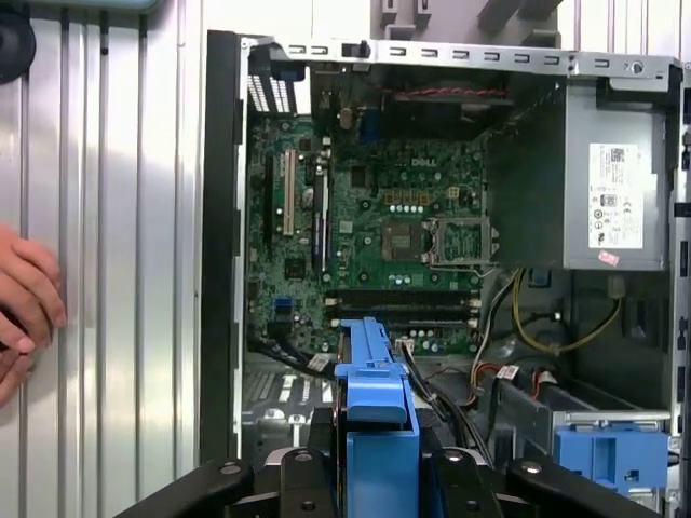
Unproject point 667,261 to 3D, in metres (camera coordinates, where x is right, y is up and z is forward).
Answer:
(0.242, 0.002, 0.315)

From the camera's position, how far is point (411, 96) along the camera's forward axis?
0.306 m

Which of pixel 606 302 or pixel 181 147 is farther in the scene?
pixel 181 147

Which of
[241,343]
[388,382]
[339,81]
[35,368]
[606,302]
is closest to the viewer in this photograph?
[388,382]

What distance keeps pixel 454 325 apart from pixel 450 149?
0.608 feet

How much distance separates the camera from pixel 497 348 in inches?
18.18

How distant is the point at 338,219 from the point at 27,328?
0.325m

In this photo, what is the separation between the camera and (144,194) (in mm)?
453

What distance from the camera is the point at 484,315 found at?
459 mm

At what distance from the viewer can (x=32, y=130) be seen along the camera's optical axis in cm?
44.5

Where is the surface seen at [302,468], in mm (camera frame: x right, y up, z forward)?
(-10, -51, 106)

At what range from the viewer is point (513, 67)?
297 millimetres

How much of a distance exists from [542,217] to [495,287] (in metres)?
0.134

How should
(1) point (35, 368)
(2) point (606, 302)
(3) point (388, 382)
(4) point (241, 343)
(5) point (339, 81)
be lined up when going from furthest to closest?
(1) point (35, 368), (2) point (606, 302), (5) point (339, 81), (4) point (241, 343), (3) point (388, 382)

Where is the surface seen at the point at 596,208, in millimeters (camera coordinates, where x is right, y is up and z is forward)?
(188, 41, 315)

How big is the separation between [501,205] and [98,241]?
0.418 m

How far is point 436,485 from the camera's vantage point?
0.105m

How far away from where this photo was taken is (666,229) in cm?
31.7

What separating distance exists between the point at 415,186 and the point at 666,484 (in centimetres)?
32.1

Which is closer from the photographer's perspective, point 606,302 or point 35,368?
point 606,302

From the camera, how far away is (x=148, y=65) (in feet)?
1.485

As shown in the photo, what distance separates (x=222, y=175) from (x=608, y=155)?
0.918 ft

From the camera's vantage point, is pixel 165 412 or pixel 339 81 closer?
pixel 339 81
